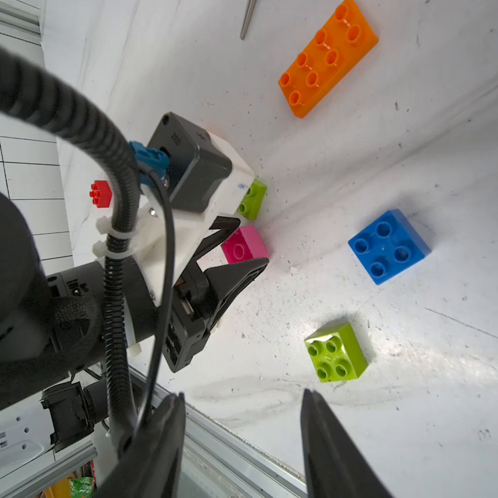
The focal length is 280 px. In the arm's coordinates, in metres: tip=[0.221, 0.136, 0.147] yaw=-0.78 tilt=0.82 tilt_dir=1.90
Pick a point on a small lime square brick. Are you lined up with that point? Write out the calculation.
Small lime square brick: pixel (332, 345)
Spot straight below the gripper: (379, 309)
Error right in the picture ≈ -0.024 m
Error up in the picture ≈ -0.027 m
Picture right, in the arm's axes = (cos(yaw), sin(yaw)) = (cos(-0.78), sin(-0.78)) = (0.711, -0.703)
Picture up, in the arm's axes = (-sin(yaw), cos(yaw)) = (0.703, 0.711)
Move = error right · picture right + error up · picture up = -0.024 · (0.711, -0.703) + (-0.027) · (0.703, 0.711) = (-0.036, -0.002) m
Goal = tip + move = (0.221, 0.136) + (-0.036, -0.002) = (0.185, 0.134) m
Length of the move = √((-0.036)² + (-0.002)²) = 0.036 m
Lined up (within 0.02 m)? 0.036 ≥ 0.02, so no
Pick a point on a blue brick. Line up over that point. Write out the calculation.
Blue brick: pixel (387, 246)
Spot straight below the gripper: (379, 309)
Error right in the picture ≈ 0.008 m
Error up in the picture ≈ 0.043 m
Picture right, in the arm's axes = (cos(yaw), sin(yaw)) = (cos(-0.78), sin(-0.78)) = (0.711, -0.703)
Picture up, in the arm's axes = (-sin(yaw), cos(yaw)) = (0.703, 0.711)
Move = error right · picture right + error up · picture up = 0.008 · (0.711, -0.703) + 0.043 · (0.703, 0.711) = (0.036, 0.025) m
Goal = tip + move = (0.221, 0.136) + (0.036, 0.025) = (0.257, 0.161) m
Length of the move = √(0.036² + 0.025²) = 0.044 m
Already lined up (within 0.02 m)? 0.044 ≥ 0.02, so no
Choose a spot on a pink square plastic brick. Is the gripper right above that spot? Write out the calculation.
Pink square plastic brick: pixel (243, 246)
Spot straight below the gripper: (379, 309)
Error right in the picture ≈ -0.107 m
Error up in the picture ≈ 0.033 m
Picture right, in the arm's axes = (cos(yaw), sin(yaw)) = (cos(-0.78), sin(-0.78)) = (0.711, -0.703)
Picture up, in the arm's axes = (-sin(yaw), cos(yaw)) = (0.703, 0.711)
Move = error right · picture right + error up · picture up = -0.107 · (0.711, -0.703) + 0.033 · (0.703, 0.711) = (-0.053, 0.099) m
Goal = tip + move = (0.221, 0.136) + (-0.053, 0.099) = (0.168, 0.235) m
Length of the move = √((-0.053)² + 0.099²) = 0.112 m
Lined up (within 0.02 m)? 0.112 ≥ 0.02, so no
